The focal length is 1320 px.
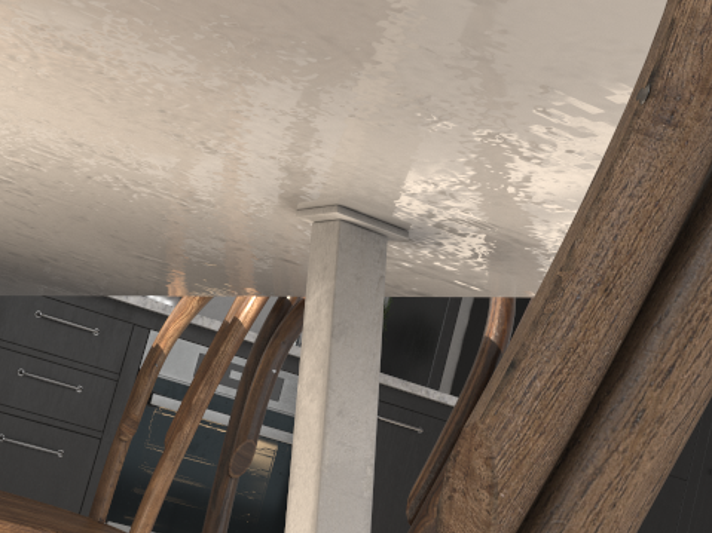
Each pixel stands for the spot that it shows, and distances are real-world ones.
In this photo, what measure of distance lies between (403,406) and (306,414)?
11.2 ft

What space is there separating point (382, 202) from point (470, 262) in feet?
0.43

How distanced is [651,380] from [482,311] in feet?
15.5

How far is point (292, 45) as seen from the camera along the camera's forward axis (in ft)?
1.76

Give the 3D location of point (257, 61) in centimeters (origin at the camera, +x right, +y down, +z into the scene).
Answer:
(-4, -9, 57)

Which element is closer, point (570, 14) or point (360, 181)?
point (570, 14)

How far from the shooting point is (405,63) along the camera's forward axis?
0.52 metres

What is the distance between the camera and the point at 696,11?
10.7 inches

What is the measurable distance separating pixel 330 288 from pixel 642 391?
546 millimetres

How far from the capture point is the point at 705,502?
4.77 metres

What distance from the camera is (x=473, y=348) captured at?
194 inches

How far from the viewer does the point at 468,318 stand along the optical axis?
16.5ft

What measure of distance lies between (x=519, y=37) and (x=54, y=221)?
84 centimetres

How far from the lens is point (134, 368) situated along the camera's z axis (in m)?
3.75

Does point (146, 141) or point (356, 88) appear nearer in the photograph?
point (356, 88)

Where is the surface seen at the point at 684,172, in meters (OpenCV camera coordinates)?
(0.07, -0.02, 0.27)

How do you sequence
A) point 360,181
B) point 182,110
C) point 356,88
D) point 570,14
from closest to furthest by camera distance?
1. point 570,14
2. point 356,88
3. point 182,110
4. point 360,181

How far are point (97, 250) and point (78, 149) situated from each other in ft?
1.65

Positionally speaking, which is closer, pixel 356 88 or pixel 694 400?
pixel 694 400

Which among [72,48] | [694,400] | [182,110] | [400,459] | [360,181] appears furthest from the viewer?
[400,459]

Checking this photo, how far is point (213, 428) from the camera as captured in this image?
3864 millimetres

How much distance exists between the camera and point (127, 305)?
3.74m

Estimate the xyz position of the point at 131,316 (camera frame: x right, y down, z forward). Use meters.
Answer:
(-0.64, 0.14, 3.75)
